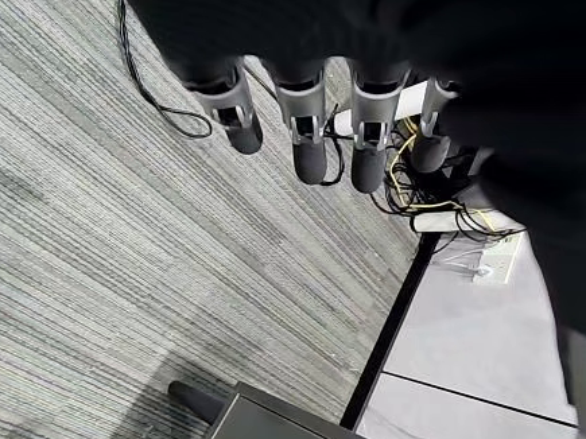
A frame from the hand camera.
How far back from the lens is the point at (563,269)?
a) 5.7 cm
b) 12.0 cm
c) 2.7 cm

a)

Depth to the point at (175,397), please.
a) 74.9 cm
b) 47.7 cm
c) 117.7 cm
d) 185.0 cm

a)

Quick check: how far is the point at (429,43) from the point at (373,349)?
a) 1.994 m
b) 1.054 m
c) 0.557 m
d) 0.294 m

b)

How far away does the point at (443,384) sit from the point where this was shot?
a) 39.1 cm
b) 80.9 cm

b)

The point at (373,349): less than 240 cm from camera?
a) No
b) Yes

b)

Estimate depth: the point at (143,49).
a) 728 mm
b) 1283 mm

a)

